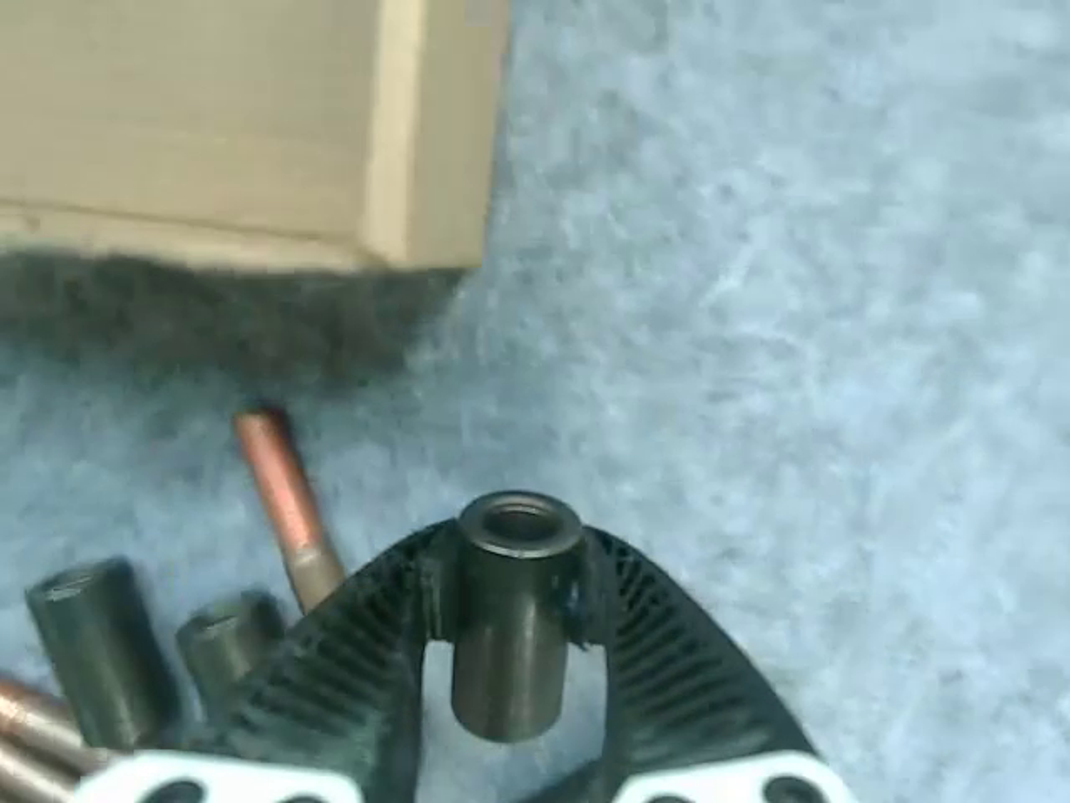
How long is the black sleeve seen at x=507, y=653 please (millimeters)?
About 39 mm.

How much jaw opening does the black sleeve seen at x=507, y=653 require (millimeters)?
About 20 mm.

